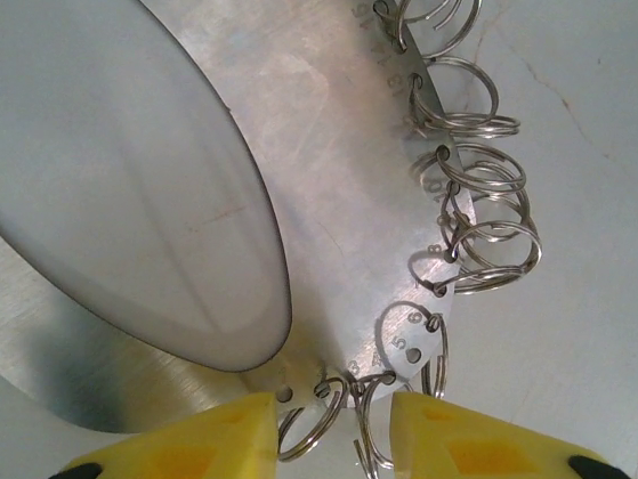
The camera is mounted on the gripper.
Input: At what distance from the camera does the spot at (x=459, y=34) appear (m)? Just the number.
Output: 0.119
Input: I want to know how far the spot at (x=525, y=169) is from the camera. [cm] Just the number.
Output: 13.1
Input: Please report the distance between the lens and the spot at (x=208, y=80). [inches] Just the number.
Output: 4.0
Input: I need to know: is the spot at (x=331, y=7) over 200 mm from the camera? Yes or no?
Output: No.
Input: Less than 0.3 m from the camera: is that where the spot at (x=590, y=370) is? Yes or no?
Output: Yes.
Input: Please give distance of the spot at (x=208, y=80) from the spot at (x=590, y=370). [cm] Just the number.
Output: 14.7
